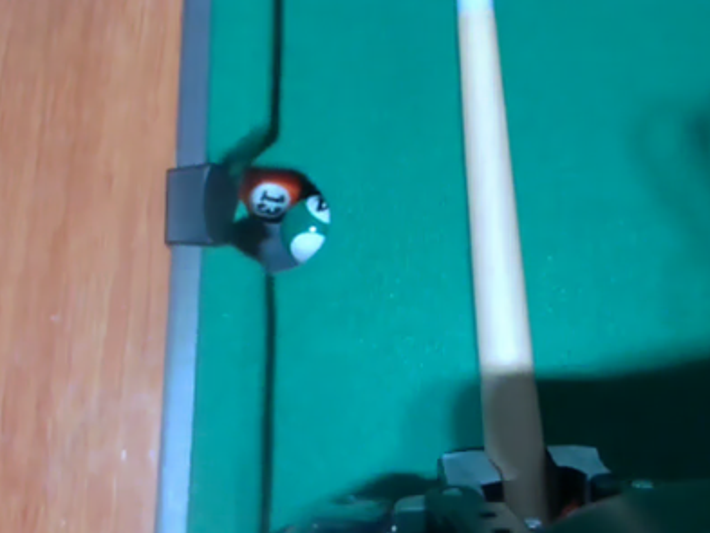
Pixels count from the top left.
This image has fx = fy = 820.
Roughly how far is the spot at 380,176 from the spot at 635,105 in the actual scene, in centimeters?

8.7cm

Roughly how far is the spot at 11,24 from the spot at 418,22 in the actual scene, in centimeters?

16.8cm

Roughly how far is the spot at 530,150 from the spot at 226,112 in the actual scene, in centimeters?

9.7cm

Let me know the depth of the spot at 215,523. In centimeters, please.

22.2cm

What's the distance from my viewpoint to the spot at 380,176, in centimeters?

26.2cm

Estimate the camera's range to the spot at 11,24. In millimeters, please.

332mm

